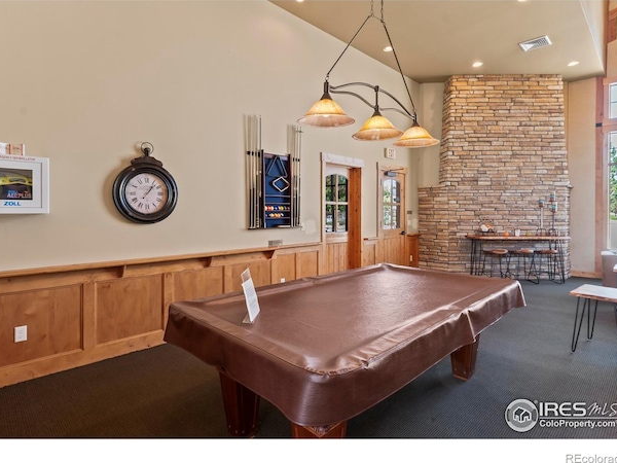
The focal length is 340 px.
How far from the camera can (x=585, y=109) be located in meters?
6.77

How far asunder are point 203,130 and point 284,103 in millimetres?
1298

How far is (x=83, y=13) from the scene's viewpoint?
2.85 m

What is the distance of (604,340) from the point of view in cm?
354

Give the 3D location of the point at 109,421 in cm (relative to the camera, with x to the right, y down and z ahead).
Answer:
(-123, 118, 210)

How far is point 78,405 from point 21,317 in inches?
35.8

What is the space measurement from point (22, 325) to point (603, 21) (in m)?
9.54

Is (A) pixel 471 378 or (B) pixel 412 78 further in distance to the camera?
(B) pixel 412 78

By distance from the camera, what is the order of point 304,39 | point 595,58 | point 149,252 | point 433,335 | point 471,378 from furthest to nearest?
point 595,58 → point 304,39 → point 149,252 → point 471,378 → point 433,335

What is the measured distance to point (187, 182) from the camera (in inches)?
140

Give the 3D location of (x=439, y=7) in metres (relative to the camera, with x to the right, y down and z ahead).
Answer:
(1.67, -2.85, 4.39)

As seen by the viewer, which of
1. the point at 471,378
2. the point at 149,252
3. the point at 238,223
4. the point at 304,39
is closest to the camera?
the point at 471,378

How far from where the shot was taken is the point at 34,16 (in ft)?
8.62

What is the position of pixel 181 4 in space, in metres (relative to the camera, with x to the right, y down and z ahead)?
(-1.29, -2.30, 3.44)

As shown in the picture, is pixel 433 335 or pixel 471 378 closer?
pixel 433 335

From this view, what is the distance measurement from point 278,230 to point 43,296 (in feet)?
8.26

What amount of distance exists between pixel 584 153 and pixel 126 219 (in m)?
8.10

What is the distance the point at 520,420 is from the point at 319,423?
68.3 inches

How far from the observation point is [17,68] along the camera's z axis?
2561mm

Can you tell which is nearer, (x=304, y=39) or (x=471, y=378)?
(x=471, y=378)

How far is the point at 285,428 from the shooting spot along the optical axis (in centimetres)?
204

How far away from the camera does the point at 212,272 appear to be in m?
3.74

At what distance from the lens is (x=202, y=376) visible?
2.73 metres
